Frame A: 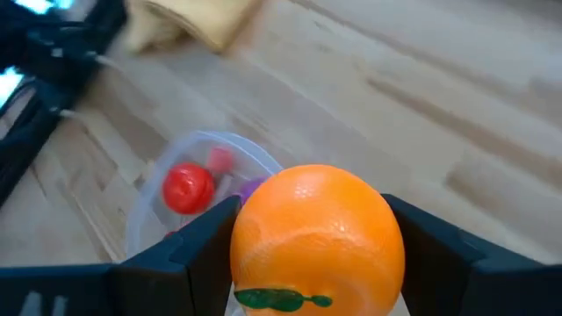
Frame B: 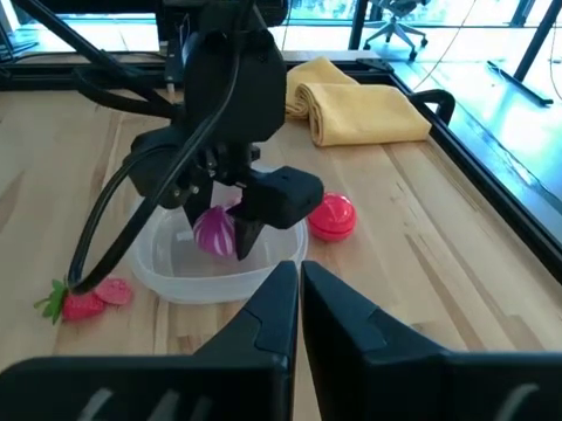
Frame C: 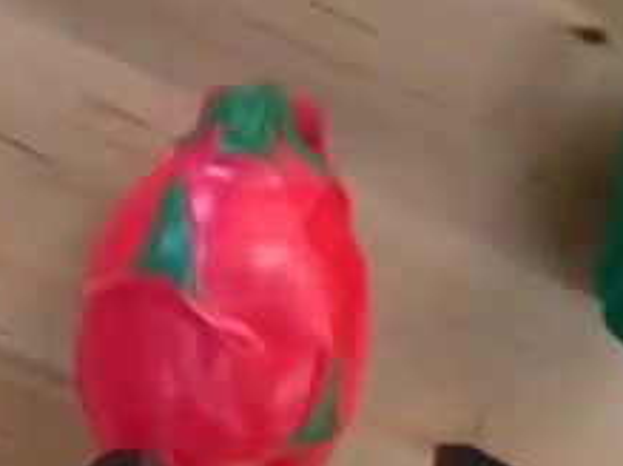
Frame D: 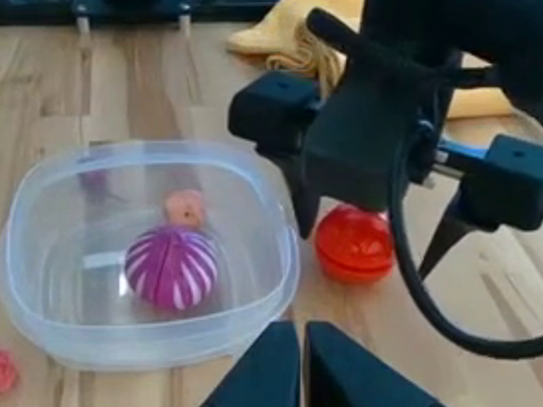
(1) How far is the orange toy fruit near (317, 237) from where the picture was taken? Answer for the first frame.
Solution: around 2.8 inches
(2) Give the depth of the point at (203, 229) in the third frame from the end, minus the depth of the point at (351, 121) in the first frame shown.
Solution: 2.8 inches
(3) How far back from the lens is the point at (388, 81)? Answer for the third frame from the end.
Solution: around 30.5 inches
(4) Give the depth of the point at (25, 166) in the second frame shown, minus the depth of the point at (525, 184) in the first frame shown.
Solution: 10.9 inches
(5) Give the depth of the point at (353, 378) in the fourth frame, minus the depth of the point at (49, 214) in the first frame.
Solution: -14.0 inches
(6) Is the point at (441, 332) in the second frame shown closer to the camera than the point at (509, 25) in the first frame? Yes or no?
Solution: no
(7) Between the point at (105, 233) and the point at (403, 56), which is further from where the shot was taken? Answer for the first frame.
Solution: the point at (105, 233)
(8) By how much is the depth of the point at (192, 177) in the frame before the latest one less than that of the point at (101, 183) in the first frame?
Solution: 11.1 inches
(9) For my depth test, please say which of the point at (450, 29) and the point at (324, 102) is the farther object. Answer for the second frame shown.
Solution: the point at (450, 29)
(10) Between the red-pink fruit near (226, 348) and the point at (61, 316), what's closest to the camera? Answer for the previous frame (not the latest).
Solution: the red-pink fruit near (226, 348)
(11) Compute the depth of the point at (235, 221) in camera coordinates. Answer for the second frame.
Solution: around 13.0 inches
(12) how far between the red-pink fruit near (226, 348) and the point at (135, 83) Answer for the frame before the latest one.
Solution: around 2.3 inches
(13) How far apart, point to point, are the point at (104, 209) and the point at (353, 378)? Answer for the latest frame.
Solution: around 16.2 inches
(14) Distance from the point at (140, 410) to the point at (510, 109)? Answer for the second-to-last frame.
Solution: around 3.4 inches
